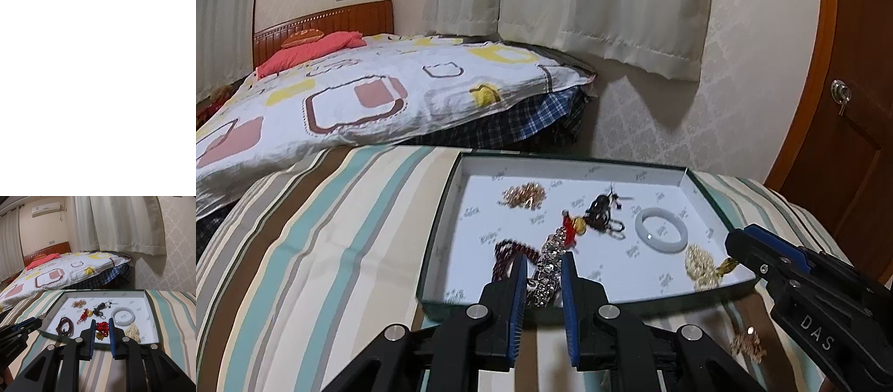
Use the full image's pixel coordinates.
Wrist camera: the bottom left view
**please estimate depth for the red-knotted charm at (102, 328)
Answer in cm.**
Around 11.0 cm

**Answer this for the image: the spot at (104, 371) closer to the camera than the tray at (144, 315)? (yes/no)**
Yes

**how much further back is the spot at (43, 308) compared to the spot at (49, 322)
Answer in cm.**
Around 7.8 cm

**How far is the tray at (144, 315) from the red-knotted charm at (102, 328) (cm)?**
Around 18.9 cm

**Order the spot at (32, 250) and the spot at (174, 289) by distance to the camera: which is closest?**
The spot at (174, 289)

